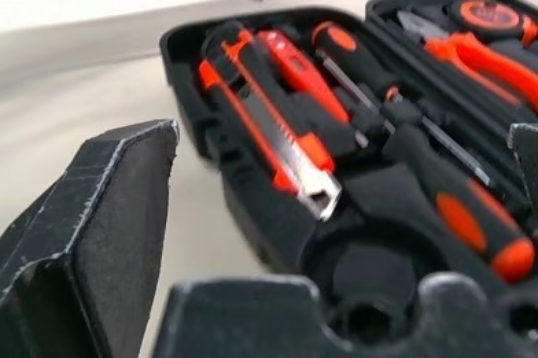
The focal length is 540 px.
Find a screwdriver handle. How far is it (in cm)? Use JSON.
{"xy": [478, 220], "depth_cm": 22.8}
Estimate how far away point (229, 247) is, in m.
0.24
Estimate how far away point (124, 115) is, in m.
0.32
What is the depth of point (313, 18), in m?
0.37
